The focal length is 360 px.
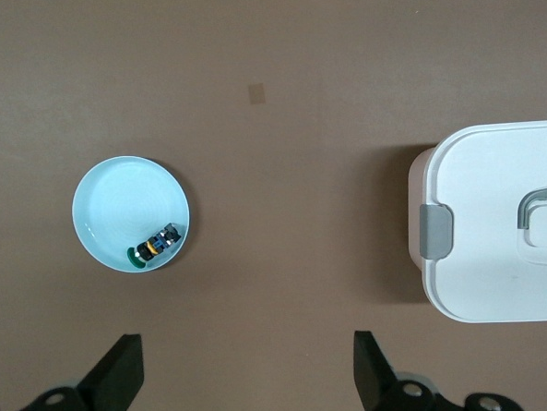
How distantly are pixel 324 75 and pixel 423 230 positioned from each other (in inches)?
10.85

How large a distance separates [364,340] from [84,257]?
567 mm

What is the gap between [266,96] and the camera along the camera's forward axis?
546mm

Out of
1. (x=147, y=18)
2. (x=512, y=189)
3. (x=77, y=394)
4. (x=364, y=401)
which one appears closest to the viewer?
(x=77, y=394)

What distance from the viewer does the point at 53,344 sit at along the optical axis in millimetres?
606

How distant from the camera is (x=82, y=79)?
54.7 centimetres

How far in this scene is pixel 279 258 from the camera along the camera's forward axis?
1.898ft

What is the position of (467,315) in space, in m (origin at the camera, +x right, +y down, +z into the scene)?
(0.231, 0.131, 0.424)

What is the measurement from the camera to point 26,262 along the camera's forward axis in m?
0.587

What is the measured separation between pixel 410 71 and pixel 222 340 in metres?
0.523

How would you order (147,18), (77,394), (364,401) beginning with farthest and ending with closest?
(147,18) > (364,401) > (77,394)

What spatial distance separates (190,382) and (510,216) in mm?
546

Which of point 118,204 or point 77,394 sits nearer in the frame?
point 77,394

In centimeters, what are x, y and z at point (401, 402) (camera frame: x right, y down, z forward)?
(3.6, 5.5, 9.9)

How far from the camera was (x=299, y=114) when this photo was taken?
548mm

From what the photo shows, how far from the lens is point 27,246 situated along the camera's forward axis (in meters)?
0.584

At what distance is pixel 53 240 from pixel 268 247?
0.354m

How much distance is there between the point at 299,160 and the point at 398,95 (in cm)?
18.0

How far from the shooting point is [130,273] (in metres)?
0.587

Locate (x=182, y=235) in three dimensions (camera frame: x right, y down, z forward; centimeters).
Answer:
(-14.4, 4.6, 56.3)

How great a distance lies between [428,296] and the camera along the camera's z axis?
1.403ft

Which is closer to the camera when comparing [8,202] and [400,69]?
[400,69]

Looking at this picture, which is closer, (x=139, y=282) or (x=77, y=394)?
(x=77, y=394)
